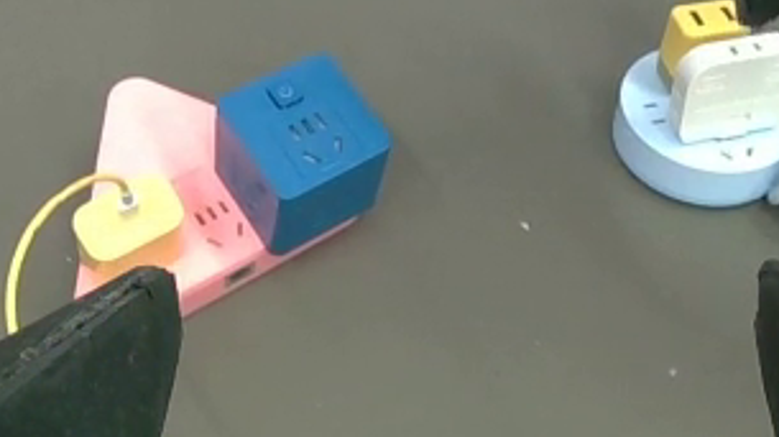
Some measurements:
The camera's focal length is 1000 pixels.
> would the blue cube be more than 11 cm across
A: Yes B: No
B
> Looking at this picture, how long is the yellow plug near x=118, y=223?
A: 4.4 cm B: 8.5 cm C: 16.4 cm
A
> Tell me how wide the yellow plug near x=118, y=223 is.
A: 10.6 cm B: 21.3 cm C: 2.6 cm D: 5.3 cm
C
